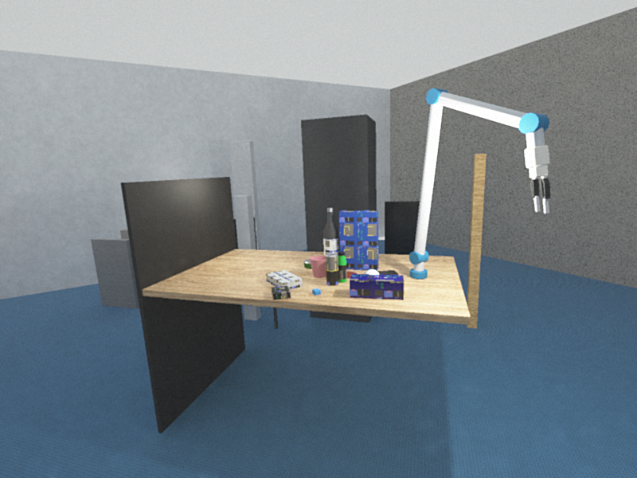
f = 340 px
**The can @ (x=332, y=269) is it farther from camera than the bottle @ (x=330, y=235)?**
No.

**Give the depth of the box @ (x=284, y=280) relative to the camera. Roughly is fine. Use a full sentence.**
Along the camera's viewing axis, the box @ (x=284, y=280) is 1.5 m out.

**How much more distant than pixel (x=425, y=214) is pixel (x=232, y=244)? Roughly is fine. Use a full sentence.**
Behind pixel (x=425, y=214), at a greater camera distance, sits pixel (x=232, y=244), by 0.8 m.

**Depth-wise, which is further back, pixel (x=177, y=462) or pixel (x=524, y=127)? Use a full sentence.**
Of the pair pixel (x=177, y=462) and pixel (x=524, y=127), the one farther out is pixel (x=177, y=462).

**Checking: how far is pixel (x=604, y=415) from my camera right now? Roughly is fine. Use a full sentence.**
From where the picture was taken, pixel (x=604, y=415) is about 1.7 m away.

